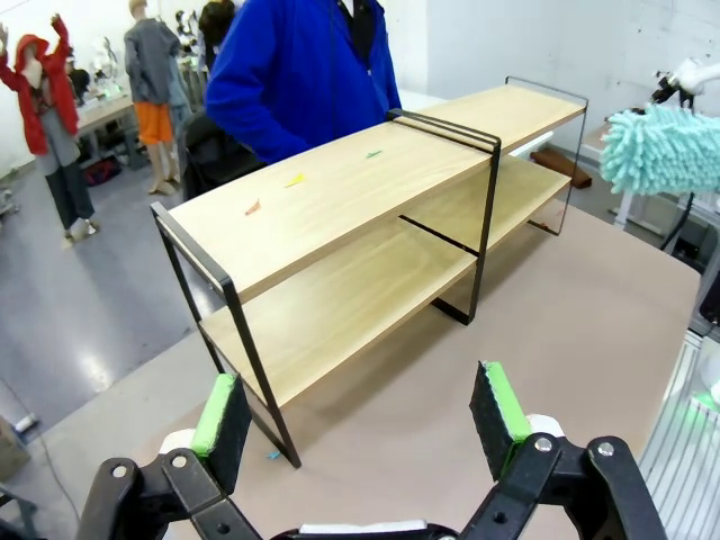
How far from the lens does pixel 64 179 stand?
2.401 meters

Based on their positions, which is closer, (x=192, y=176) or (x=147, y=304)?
(x=192, y=176)

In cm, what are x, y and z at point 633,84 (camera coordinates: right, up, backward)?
(212.3, 147.9, -240.5)

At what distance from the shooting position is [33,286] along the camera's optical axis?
90.22 inches

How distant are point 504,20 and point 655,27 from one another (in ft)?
4.083

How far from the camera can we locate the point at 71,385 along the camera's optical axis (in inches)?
65.68

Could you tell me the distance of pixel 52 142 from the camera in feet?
6.958

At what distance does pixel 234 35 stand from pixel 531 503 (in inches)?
35.16

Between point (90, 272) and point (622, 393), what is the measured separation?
2.927m

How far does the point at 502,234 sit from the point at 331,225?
15.56 inches

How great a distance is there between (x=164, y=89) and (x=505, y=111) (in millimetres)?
3009

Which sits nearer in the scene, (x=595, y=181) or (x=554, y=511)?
(x=554, y=511)

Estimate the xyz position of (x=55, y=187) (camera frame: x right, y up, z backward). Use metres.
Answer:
(-2.236, 0.652, -2.364)

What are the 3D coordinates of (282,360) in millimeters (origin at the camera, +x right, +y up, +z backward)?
(-98, -108, -508)

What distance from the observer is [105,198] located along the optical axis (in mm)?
3187

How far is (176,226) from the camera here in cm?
39.6

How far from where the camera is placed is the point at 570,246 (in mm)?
912

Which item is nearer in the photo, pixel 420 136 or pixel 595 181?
pixel 420 136

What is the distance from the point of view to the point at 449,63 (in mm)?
3180

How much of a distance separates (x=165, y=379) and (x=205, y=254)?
5.202 feet

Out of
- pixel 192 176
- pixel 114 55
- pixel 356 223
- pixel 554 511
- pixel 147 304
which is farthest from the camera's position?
pixel 114 55

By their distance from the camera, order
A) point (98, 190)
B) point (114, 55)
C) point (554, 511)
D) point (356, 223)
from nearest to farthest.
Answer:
1. point (356, 223)
2. point (554, 511)
3. point (98, 190)
4. point (114, 55)

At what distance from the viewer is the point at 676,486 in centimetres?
55.4
